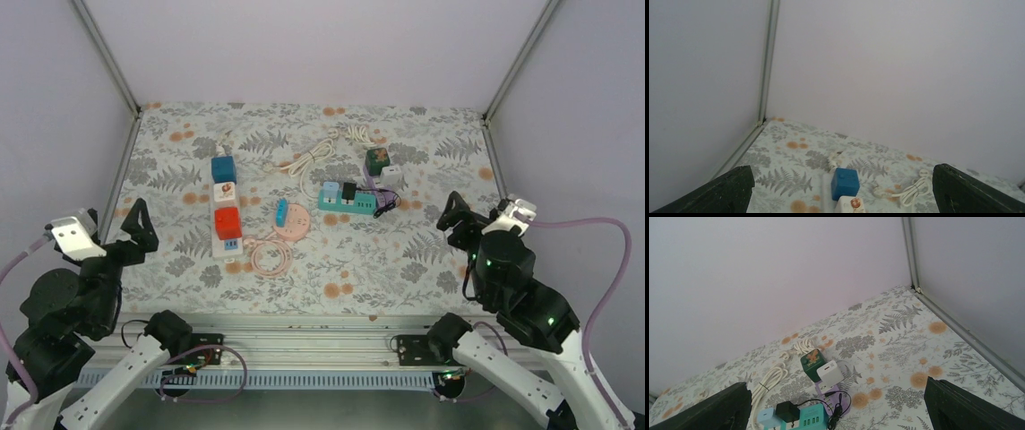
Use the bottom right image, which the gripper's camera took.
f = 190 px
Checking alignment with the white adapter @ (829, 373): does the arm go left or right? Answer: I'd say left.
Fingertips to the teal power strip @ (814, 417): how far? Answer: Distance is 38 cm.
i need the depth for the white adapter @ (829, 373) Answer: Looks like 45 cm.
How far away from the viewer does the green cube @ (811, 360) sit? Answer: Depth: 48 cm.
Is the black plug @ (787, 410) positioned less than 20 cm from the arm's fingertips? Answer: no
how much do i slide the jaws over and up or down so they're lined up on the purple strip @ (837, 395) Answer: Slide 1 cm to the left and 27 cm down.
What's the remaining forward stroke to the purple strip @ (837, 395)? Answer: 26 cm in the pointing direction.
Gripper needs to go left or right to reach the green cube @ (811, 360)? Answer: Easy: left.
